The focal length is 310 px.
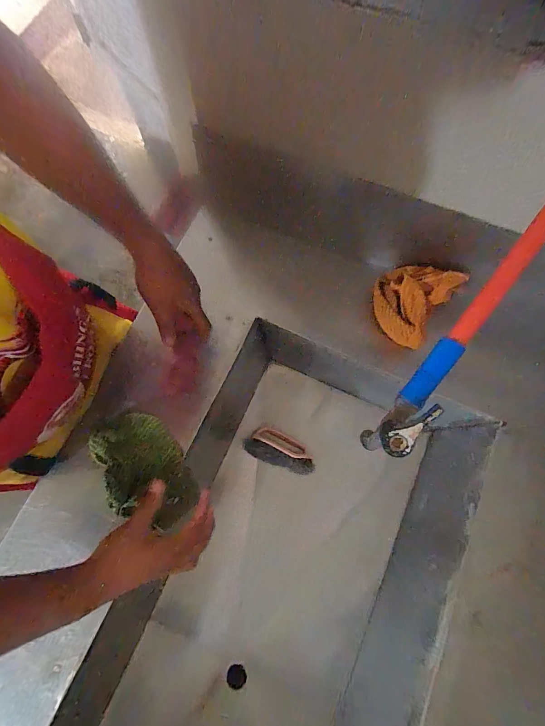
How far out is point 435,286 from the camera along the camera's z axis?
0.521 meters

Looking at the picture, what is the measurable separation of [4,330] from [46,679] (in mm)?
534

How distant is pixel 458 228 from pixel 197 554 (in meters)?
0.634

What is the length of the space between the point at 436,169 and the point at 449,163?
0.016m

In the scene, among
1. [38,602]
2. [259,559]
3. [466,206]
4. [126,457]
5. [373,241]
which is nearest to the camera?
[38,602]

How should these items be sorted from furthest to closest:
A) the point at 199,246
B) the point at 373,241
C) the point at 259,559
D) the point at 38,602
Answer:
the point at 259,559 > the point at 199,246 > the point at 373,241 > the point at 38,602

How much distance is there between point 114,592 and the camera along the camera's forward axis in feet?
1.320

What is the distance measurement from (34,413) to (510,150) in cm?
62.1

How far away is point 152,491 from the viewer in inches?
19.19

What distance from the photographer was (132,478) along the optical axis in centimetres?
48.8

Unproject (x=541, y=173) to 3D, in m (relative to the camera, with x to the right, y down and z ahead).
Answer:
(0.326, -0.230, 0.372)

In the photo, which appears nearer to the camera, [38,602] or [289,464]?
[38,602]

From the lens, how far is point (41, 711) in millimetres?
441

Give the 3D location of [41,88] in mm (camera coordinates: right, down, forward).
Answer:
(-262, -312, 349)

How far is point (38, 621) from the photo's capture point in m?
0.359

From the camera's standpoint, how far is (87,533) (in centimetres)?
50.8

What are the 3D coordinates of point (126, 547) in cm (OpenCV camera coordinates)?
(-20.9, 26.3, 43.8)

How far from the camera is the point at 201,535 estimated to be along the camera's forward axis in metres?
0.470

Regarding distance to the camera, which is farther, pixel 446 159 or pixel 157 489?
pixel 157 489

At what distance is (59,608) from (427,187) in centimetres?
73.2

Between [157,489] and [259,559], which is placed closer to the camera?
[157,489]

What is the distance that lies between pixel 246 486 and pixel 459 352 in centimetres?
60.1

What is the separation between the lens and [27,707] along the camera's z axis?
1.452ft
